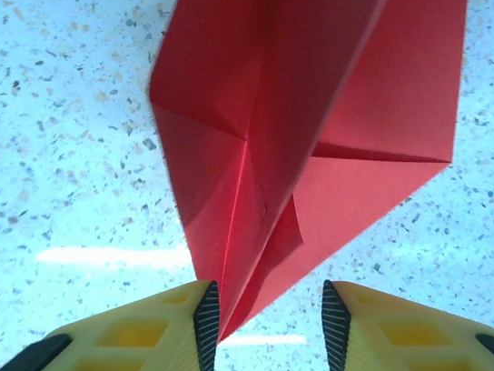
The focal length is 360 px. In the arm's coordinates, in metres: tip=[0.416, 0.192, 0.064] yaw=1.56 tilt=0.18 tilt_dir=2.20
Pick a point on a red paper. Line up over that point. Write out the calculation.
Red paper: pixel (366, 69)
Going straight down, the gripper lands at: (250, 209)
Gap right in the picture ~ 0.040 m
Gap up in the picture ~ 0.053 m
Picture right, in the arm's axes = (cos(yaw), sin(yaw)) = (cos(1.56), sin(1.56)) = (0.011, 1.000)
Picture up, in the arm's axes = (-sin(yaw), cos(yaw)) = (-1.000, 0.011)
Move = gap right * picture right + gap up * picture up = 0.040 * (0.011, 1.000) + 0.053 * (-1.000, 0.011) = (-0.053, 0.041) m
Goal = tip + move = (0.416, 0.192) + (-0.053, 0.041) = (0.363, 0.233) m
Distance to move = sqrt((-0.053)**2 + 0.041**2) = 0.067 m
Lined up to begin with (within 0.02 m)? 0.067 >= 0.02, so no
